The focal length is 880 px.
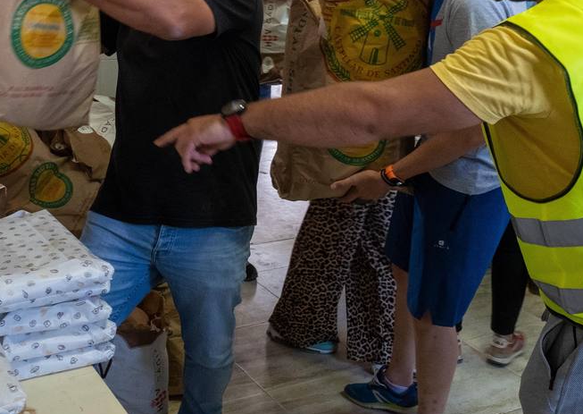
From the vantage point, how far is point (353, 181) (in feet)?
7.52

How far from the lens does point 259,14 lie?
2.02 m

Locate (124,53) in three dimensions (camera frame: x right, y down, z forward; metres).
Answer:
(-0.40, -0.37, 2.06)

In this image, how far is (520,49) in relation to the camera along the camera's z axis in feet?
4.34

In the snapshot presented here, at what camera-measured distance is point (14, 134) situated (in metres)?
2.91

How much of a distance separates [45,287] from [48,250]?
11 cm

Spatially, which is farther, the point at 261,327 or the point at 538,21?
the point at 261,327

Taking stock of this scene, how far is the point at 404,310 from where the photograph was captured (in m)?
2.74

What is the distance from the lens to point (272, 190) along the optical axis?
526cm

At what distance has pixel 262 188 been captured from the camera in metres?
5.25

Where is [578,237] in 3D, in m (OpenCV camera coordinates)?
(0.45, 0.05, 1.44)

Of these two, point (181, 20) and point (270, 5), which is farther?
point (270, 5)

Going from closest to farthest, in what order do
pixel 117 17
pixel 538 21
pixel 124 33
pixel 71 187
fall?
pixel 538 21
pixel 117 17
pixel 124 33
pixel 71 187

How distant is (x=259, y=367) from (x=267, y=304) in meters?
0.55

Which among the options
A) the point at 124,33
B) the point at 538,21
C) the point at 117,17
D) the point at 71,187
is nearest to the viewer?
the point at 538,21

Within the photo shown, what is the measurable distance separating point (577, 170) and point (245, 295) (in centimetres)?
240

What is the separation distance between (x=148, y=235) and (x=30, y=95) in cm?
59

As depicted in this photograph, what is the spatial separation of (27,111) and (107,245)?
58 cm

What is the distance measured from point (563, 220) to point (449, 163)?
0.70m

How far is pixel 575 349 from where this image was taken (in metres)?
1.50

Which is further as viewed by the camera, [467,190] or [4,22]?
[467,190]

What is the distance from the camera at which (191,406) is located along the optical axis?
7.68 feet

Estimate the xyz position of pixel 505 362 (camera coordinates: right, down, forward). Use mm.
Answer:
(756, 547, 3243)
